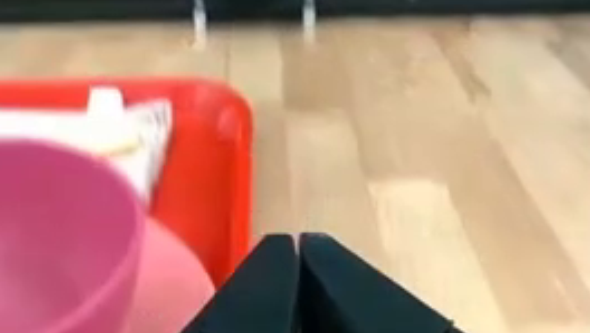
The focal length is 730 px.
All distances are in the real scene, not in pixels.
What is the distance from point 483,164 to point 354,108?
0.11 metres

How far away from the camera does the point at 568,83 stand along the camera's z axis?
23.58 inches

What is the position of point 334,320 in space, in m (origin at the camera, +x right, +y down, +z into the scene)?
(0.004, 0.017, 0.082)

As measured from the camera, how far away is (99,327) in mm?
238

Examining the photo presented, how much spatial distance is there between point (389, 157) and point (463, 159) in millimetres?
47

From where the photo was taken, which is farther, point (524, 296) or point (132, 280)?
point (524, 296)

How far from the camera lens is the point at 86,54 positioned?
2.128 ft

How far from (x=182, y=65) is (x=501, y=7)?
1.085 feet

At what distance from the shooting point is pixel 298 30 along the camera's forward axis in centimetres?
71.0

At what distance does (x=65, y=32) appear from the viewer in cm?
70.4

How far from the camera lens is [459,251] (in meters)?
0.40

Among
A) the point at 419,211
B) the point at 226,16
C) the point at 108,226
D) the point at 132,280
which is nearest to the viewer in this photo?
the point at 132,280

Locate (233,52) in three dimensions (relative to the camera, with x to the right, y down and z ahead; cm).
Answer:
(-5.7, -10.4, 65.6)

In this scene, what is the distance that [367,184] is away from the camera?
46.2cm

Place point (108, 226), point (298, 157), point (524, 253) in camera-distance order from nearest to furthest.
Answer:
point (108, 226) < point (524, 253) < point (298, 157)

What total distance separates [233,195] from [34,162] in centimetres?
12.7

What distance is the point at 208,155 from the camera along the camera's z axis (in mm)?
486

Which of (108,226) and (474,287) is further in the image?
(474,287)

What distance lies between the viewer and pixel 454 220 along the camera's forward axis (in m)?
0.43

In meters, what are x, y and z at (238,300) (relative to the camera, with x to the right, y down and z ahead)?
(-0.007, 0.015, 0.082)

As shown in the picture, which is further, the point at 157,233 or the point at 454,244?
the point at 454,244

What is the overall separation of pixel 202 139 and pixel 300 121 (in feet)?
0.25

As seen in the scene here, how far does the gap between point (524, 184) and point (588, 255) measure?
74mm
